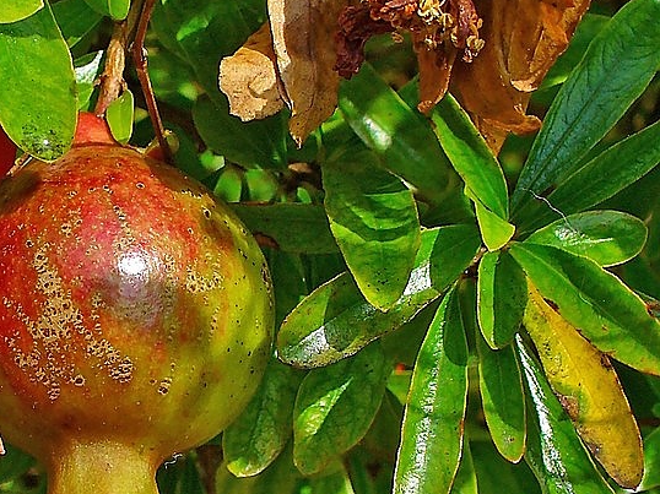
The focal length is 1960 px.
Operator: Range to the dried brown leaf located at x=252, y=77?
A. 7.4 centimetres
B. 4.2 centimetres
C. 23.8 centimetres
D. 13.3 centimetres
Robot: C.
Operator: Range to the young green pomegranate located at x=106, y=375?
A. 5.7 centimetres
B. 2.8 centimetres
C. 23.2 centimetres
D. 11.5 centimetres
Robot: C.
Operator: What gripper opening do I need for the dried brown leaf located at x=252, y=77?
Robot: 0.7 centimetres
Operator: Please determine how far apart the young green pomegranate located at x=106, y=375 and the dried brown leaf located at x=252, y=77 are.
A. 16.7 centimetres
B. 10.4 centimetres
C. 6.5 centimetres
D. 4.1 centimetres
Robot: D.
